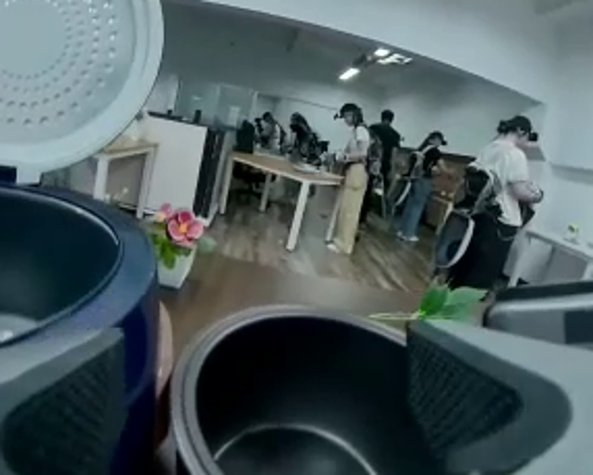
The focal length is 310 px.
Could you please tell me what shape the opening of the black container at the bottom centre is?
The opening of the black container is round.
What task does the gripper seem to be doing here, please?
Handling a rice cooker's inner pot
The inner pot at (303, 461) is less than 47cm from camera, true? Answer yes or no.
yes
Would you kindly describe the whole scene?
In the foreground, a dark round pot sits between two grey gripper jaws, next to a dark blue appliance with its lid open and a small pot of pink flowers. Behind them is a bright room with a wood-look floor, where several people, some wearing caps or head-mounted gear and backpacks, are standing around tables.
